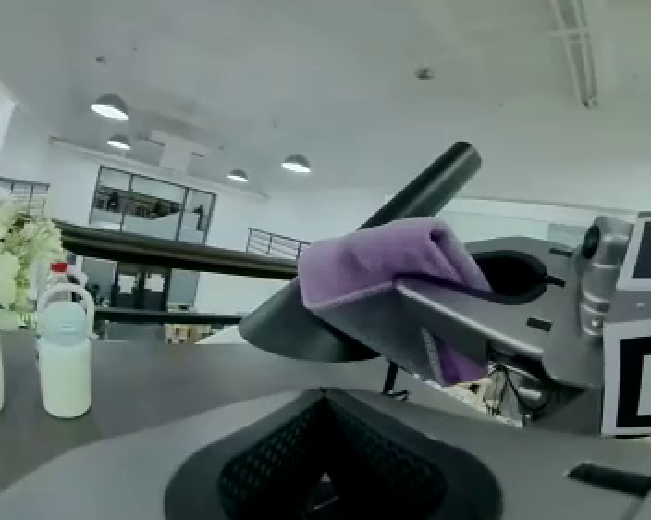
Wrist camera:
In this photo, of the surface at x=282, y=78 and the surface at x=306, y=8, the more distant one is the surface at x=282, y=78.
Of the surface at x=121, y=428 and the surface at x=152, y=293, the one farther from the camera is the surface at x=152, y=293.
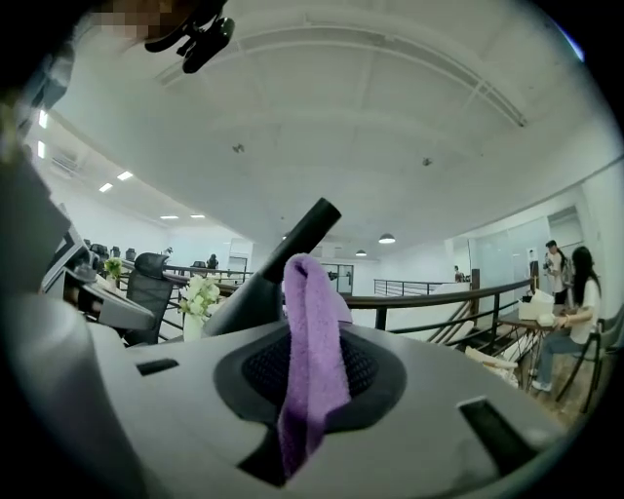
Of the surface at x=184, y=296 and the surface at x=410, y=210, the one farther from the camera is the surface at x=410, y=210.
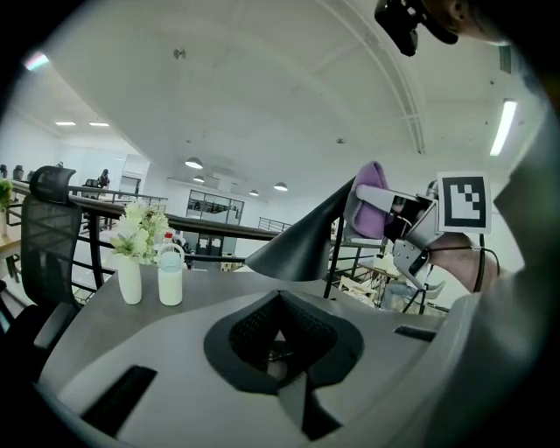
Of the surface at x=265, y=101 and the surface at x=227, y=245, the one farther from the camera is the surface at x=227, y=245.
